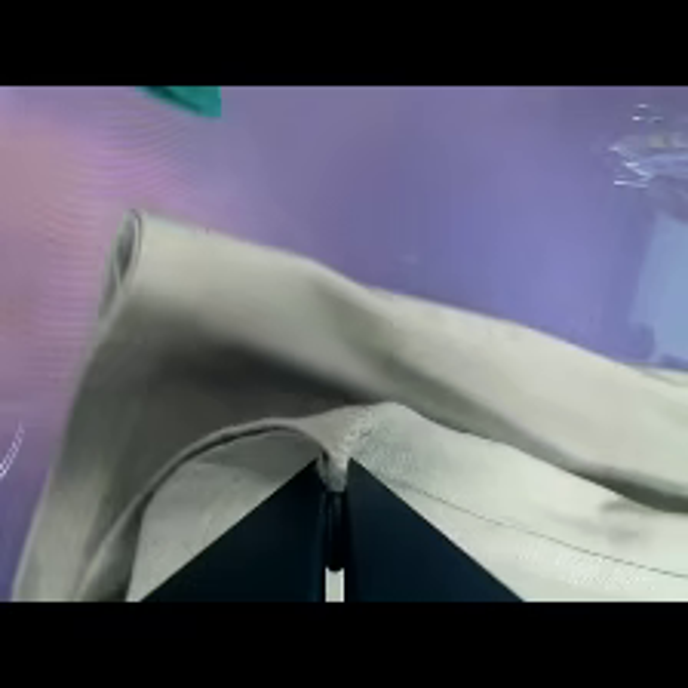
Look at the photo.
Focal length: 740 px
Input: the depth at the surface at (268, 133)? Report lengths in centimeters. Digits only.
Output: 24.4
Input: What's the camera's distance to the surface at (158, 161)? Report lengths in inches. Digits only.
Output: 8.9
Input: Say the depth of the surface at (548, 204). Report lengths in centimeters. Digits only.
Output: 31.3
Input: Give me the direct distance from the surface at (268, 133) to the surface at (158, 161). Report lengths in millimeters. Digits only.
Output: 39
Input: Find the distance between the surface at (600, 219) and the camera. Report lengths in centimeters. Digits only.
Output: 33.1
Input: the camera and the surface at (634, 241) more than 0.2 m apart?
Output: yes
